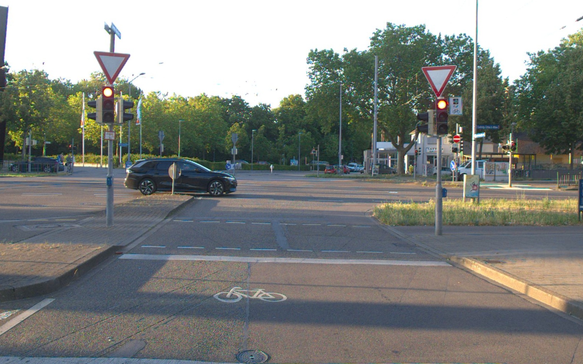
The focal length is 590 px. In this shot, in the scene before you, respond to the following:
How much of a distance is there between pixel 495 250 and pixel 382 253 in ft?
7.17

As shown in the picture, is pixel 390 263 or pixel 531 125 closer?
pixel 390 263

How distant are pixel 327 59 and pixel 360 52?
11957mm

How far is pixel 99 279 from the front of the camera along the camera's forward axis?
26.2 feet

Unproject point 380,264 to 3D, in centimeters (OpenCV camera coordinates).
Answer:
(146, 128, 978)

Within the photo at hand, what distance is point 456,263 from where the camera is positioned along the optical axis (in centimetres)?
1023

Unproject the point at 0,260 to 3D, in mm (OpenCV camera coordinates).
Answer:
(-4133, 1068, 8383)

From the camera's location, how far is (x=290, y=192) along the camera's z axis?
95.7 ft

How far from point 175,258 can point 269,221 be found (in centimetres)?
647

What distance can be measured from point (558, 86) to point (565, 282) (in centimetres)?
6099

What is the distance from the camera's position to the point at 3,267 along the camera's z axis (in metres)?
7.84

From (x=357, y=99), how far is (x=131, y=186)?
41.4 meters

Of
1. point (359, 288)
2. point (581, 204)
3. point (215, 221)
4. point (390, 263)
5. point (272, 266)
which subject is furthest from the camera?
point (581, 204)

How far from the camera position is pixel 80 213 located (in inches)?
704

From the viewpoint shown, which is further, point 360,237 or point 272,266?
point 360,237

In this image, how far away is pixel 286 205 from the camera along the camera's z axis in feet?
73.3

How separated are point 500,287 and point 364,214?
1143 cm

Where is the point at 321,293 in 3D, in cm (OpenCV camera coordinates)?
(37, 134, 750)

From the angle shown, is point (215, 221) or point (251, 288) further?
point (215, 221)

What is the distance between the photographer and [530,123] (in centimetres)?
7528

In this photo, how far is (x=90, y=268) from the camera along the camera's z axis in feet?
28.2

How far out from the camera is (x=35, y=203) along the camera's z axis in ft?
68.7

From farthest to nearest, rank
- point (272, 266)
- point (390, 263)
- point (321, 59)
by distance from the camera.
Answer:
point (321, 59) → point (390, 263) → point (272, 266)
